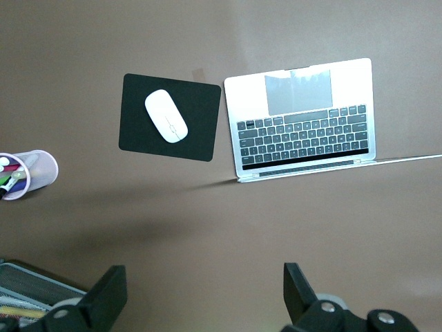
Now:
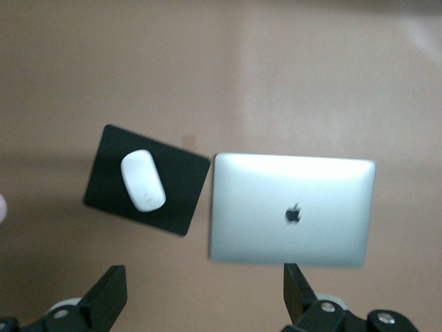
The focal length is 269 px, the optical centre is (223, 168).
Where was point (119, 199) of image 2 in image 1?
[148, 137]
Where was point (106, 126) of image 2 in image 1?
[125, 75]
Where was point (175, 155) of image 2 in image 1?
[189, 89]
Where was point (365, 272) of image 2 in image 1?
[380, 163]
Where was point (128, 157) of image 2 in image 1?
[149, 98]
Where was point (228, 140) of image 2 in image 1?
[232, 65]
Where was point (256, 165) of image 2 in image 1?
[262, 83]
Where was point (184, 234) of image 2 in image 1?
[211, 158]
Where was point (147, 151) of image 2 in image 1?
[164, 90]
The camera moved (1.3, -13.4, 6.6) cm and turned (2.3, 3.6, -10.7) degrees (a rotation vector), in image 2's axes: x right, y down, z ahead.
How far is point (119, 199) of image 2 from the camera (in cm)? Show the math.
In image 1: (148, 137)
Lens distortion: small
Without the rotation = (148, 137) rotated by (-2.3, -3.6, 10.7) degrees = (136, 132)
Shift in y = 132 - 199 = -67 px
Pixels from centre = 132 - 168 = -36 px
Depth = (focal length * move down - pixels from centre * move ahead) / shift = (269 * (-13.4) - (-36) * 6.6) / (-67) = (-3604.6 - (-237.6)) / (-67) = -3367 / (-67) = 50.3 cm
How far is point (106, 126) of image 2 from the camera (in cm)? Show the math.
In image 1: (125, 75)
Lens distortion: small
Without the rotation = (125, 75) rotated by (-2.3, -3.6, 10.7) degrees = (125, 67)
Shift in y = 67 - 126 = -59 px
Pixels from centre = 67 - 168 = -101 px
Depth = (focal length * move down - pixels from centre * move ahead) / shift = (269 * (-13.4) - (-101) * 6.6) / (-59) = (-3604.6 - (-666.6)) / (-59) = -2938 / (-59) = 49.8 cm
